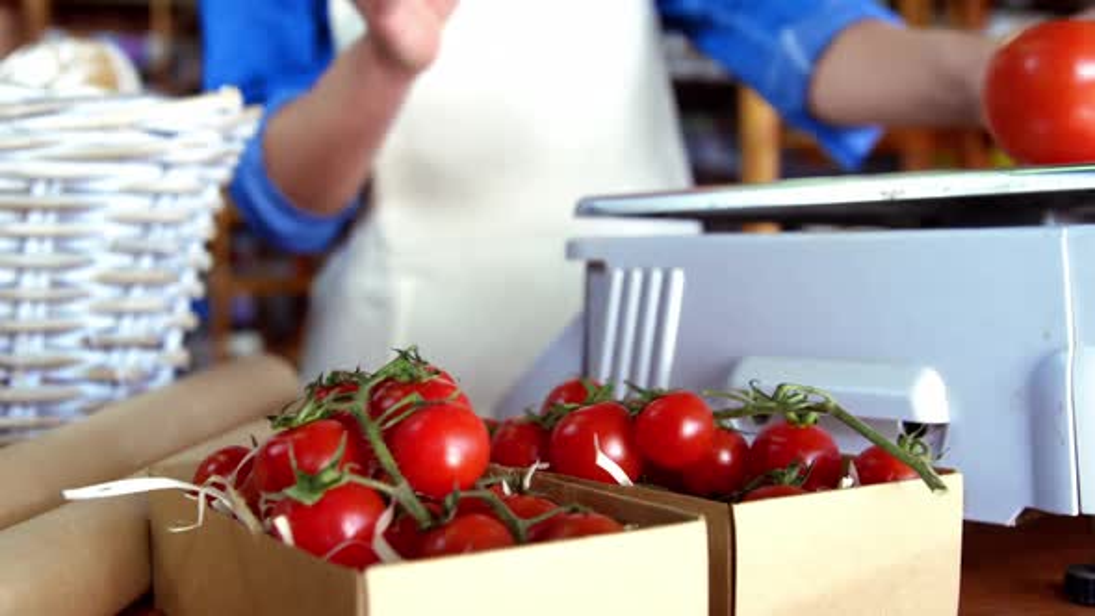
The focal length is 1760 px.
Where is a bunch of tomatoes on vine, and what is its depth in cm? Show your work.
Pixel: (704, 442)
Endpoints: (492, 431), (934, 461)
Apparent size = sqrt((934 - 492)^2 + (461 - 431)^2) = 443 px
Real size ≈ 17.6 cm
Depth = focal length * real size / apparent size = 1760 * 17.6 / 443 = 69.9 cm
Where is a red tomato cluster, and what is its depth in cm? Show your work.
Pixel: (383, 472)
Endpoints: (212, 453), (620, 527)
Apparent size = sqrt((620 - 212)^2 + (527 - 453)^2) = 415 px
Real size ≈ 14.7 cm
Depth = focal length * real size / apparent size = 1760 * 14.7 / 415 = 62.3 cm
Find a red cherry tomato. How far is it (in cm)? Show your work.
Pixel: (334, 524)
Endpoints: (270, 518), (373, 527)
Apparent size = sqrt((373 - 270)^2 + (527 - 518)^2) = 103 px
Real size ≈ 3.5 cm
Depth = focal length * real size / apparent size = 1760 * 3.5 / 103 = 59.8 cm
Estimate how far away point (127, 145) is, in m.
0.92
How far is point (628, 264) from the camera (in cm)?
95.6
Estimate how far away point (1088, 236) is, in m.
0.77
